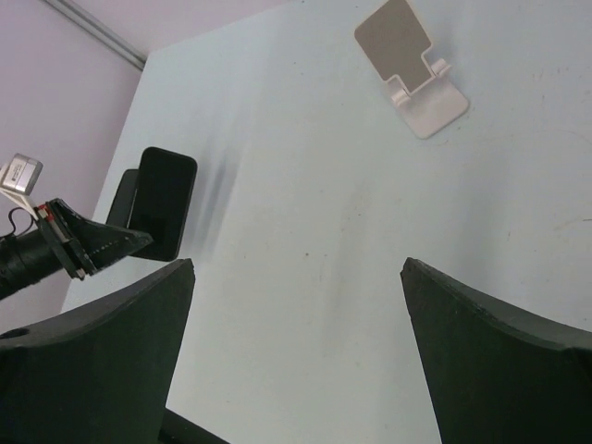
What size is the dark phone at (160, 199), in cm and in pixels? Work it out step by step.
True size ≈ 15.5 cm
Opposite edges: (148, 258), (171, 152)
Size in the image = sqrt((171 - 148)^2 + (258 - 152)^2) = 108 px
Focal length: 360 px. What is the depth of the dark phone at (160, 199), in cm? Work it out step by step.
Depth = focal length * true size / size in the image = 360 * 15.5 / 108 = 51.7 cm
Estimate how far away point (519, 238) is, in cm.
34.2
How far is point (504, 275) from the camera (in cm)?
34.0
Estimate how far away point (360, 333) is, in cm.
39.9
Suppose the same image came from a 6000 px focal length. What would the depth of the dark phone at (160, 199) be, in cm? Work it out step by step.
Depth = focal length * true size / size in the image = 6000 * 15.5 / 108 = 861.1 cm
